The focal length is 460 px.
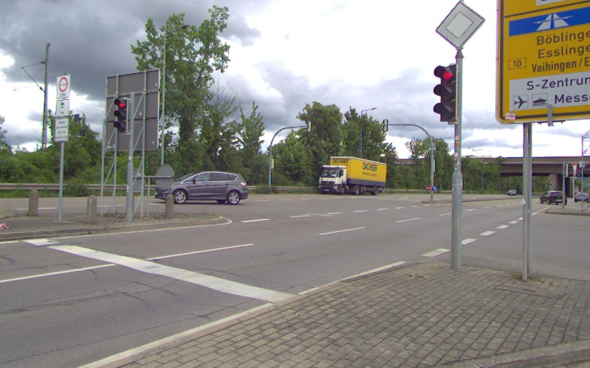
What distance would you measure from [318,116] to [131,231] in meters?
43.5

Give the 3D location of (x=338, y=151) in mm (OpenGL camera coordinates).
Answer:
(5229, 3829, -57438)

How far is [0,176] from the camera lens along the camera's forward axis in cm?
2245

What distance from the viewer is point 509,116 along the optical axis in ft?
24.7

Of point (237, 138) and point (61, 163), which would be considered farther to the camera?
point (237, 138)

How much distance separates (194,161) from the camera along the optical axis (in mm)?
35645

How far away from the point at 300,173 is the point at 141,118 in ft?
126

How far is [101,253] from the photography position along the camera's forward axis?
7.81 metres

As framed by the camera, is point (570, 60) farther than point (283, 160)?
No

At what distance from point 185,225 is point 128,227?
5.12 ft

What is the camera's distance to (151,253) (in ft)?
26.6

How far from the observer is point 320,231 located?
503 inches

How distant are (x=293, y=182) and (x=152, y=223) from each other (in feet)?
121

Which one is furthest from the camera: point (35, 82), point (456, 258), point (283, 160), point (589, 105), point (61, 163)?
point (283, 160)

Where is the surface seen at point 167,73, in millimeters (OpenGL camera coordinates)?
(-9616, 8000, -33990)

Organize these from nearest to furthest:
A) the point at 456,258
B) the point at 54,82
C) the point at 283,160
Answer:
the point at 456,258, the point at 54,82, the point at 283,160

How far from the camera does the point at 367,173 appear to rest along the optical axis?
5689 centimetres

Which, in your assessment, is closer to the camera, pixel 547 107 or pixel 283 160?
pixel 547 107

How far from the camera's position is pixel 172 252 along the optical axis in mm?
8314

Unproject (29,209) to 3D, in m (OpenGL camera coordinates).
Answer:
(-7.57, -0.71, -12.62)

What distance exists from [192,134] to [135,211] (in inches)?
844

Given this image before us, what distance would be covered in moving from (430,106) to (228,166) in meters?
32.3

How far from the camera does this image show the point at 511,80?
7498 mm
